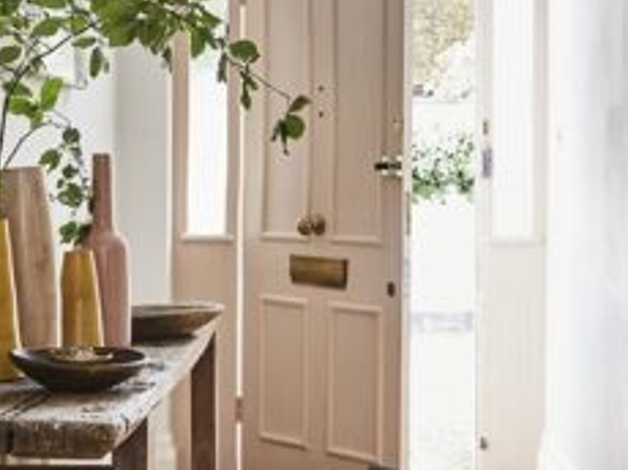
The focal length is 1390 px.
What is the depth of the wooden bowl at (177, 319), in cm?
370.7
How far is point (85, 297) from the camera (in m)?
3.00
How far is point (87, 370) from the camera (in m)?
2.54
